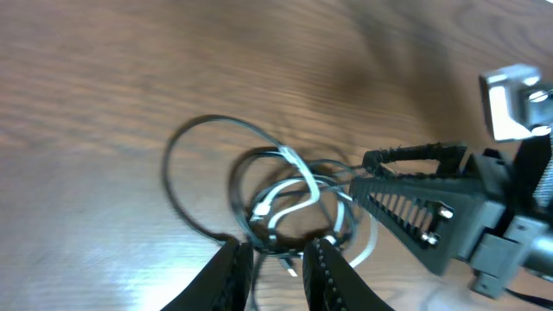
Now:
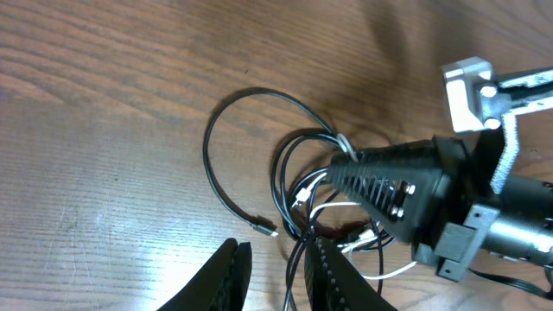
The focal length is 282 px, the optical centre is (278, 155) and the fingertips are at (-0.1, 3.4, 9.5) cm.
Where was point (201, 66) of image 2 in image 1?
[155, 101]
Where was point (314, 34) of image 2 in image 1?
[259, 64]
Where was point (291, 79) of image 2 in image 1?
[241, 105]
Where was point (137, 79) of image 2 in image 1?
[95, 118]
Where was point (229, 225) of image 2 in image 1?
[194, 244]
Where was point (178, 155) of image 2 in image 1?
[139, 183]
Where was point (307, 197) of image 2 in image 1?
[267, 211]
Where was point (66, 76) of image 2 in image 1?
[28, 121]
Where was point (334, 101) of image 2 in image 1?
[284, 121]
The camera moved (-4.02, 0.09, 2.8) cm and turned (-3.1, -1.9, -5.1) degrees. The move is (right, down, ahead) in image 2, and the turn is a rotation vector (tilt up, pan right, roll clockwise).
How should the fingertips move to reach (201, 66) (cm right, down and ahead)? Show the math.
Same point in image 1: (155, 101)
Lens distortion: small
With the camera's turn undone = (155, 101) rotated by (3.1, 1.9, 5.1) degrees = (170, 76)
Shift in x = 170 − 201 = -31 px
Pixels from centre = 170 − 278 = -108 px
Depth = (focal length × move right − pixels from centre × move ahead) / shift = (282 × (-4.02) − (-108) × 2.8) / (-31) = (-1133.64 − (-302.4)) / (-31) = -831.24 / (-31) = 26.8 cm
Right of the camera = (x − centre x) × depth / focal length = (201 − 278) × 26.8 / 282 = -7.3 cm
Down from the camera = (y − centre y) × depth / focal length = (66 − 155) × 26.8 / 282 = -8.5 cm
Offset = (right, down, depth) − fingertips = (-7.3, -8.5, 26.8) − (-0.1, 3.4, 9.5) = (-7.2, -11.9, 17.3) cm
Between the fingers? no
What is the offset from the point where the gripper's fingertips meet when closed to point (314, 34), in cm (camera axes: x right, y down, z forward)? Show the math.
Same point in image 1: (259, 64)
Lens distortion: small
With the camera's turn undone = (259, 64) rotated by (3.1, 1.9, 5.1) degrees = (277, 46)
Shift in x = 277 − 314 = -37 px
Pixels from centre = 277 − 278 = -1 px
Depth = (focal length × move right − pixels from centre × move ahead) / shift = (282 × (-4.02) − (-1) × 2.8) / (-37) = (-1133.64 − (-2.8)) / (-37) = -1130.84 / (-37) = 30.6 cm
Right of the camera ≈ 4.0 cm
Down from the camera ≈ -13.2 cm
Offset = (right, down, depth) − fingertips = (4.0, -13.2, 30.6) − (-0.1, 3.4, 9.5) = (4.1, -16.6, 21.1) cm
Between the fingers? no
